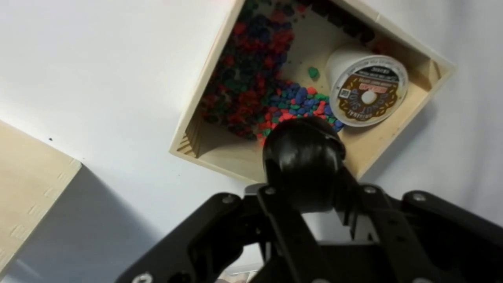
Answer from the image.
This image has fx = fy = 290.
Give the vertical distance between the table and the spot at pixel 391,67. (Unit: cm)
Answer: 5 cm
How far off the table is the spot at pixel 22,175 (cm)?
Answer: 4 cm
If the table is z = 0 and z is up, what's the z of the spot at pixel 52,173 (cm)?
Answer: 3 cm
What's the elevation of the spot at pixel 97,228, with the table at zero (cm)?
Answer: 0 cm
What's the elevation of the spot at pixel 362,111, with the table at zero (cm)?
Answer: 5 cm
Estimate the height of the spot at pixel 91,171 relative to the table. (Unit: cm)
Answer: 0 cm
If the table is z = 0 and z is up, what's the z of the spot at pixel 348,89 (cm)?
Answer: 5 cm
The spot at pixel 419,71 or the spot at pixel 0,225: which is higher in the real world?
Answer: the spot at pixel 0,225
